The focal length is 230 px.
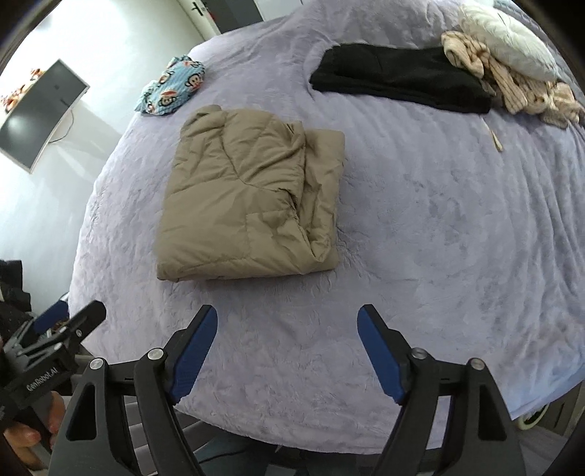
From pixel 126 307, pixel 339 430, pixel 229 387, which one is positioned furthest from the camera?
pixel 126 307

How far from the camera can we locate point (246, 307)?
324mm

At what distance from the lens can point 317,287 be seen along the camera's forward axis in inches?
11.67

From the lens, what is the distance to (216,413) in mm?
278

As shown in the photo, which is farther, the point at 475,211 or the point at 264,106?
the point at 264,106

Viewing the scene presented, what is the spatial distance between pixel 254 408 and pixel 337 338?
0.541ft

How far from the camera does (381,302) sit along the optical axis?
25.3 cm

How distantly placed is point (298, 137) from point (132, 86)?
1.98 metres

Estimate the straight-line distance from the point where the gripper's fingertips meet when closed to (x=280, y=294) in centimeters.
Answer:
18.6

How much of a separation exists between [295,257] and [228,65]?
2.792 feet

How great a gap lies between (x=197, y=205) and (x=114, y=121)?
5.684 ft

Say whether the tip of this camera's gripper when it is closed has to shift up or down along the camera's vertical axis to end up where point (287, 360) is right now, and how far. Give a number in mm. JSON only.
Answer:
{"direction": "down", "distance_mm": 118}

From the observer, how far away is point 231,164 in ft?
0.94

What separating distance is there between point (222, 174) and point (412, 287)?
291 millimetres

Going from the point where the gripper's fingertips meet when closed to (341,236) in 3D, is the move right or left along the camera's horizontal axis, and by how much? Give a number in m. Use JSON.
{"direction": "right", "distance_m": 0.072}

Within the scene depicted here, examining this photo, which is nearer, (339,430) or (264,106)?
(339,430)

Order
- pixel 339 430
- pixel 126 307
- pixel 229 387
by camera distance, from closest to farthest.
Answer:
pixel 339 430 → pixel 229 387 → pixel 126 307

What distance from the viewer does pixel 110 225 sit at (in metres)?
0.52

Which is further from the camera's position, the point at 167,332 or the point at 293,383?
the point at 167,332

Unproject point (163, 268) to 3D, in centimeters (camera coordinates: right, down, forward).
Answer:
(-16.9, 2.8, 27.4)

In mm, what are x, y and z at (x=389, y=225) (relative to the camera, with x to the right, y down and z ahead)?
(140, -32, 280)

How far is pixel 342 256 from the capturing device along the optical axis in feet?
0.93

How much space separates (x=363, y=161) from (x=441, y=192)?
0.14m

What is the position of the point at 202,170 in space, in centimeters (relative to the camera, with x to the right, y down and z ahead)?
(-12.6, -11.7, 30.5)

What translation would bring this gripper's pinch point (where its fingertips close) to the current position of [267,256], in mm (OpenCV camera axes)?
(-21, -28, 112)

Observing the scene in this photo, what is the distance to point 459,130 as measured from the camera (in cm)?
29.1

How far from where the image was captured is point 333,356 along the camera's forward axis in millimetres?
268
